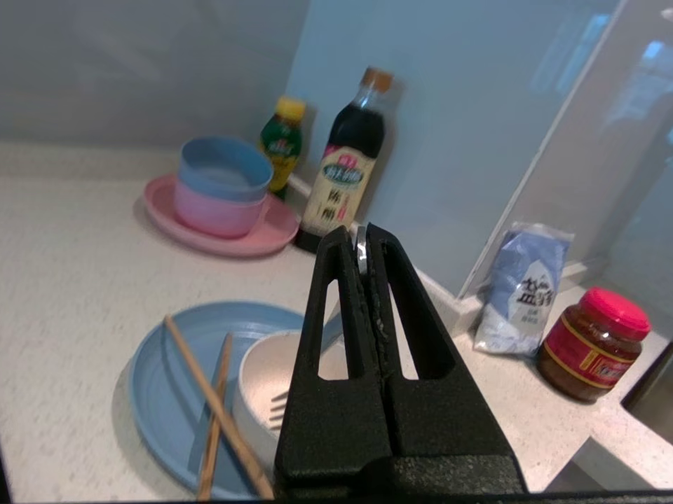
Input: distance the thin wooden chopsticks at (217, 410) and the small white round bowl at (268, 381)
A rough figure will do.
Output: They're about 50 mm apart.
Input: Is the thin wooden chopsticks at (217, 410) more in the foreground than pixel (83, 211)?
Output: Yes
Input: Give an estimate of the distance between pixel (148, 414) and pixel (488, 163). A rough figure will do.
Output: Straight line: 416 mm.
